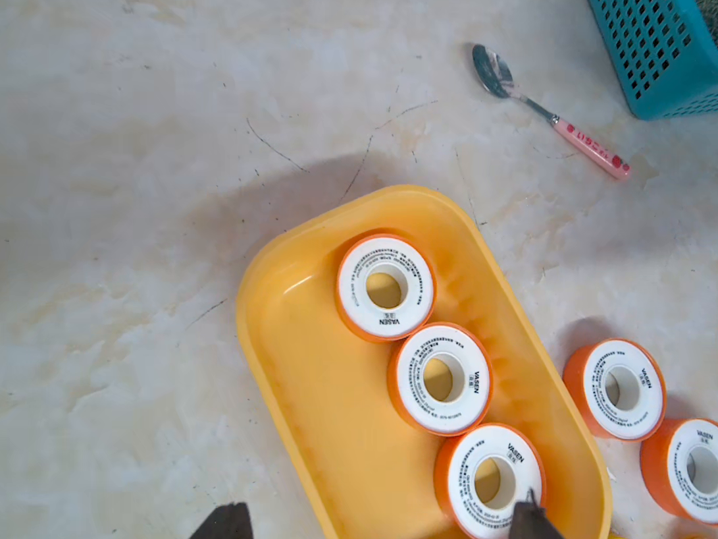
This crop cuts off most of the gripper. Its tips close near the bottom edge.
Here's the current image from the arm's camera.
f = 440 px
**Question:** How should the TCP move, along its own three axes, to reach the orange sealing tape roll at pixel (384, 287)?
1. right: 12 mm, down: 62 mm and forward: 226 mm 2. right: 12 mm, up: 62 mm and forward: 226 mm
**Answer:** 1. right: 12 mm, down: 62 mm and forward: 226 mm

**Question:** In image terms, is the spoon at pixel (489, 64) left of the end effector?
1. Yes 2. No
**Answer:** 2. No

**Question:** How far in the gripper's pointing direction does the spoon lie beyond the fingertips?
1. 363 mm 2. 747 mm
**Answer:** 1. 363 mm

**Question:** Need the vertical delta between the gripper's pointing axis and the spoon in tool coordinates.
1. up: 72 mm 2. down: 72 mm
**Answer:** 1. up: 72 mm

